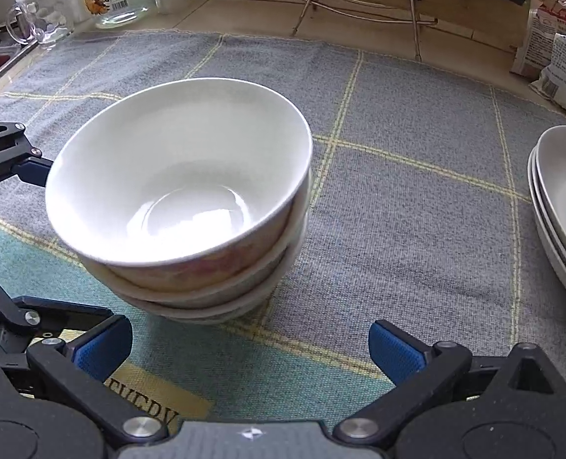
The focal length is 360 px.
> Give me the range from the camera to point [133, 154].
6.9 inches.
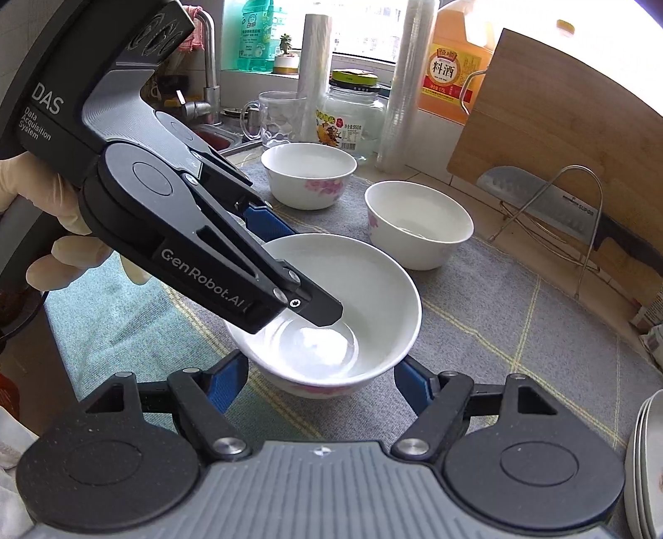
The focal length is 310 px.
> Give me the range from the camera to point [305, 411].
7.3 inches.
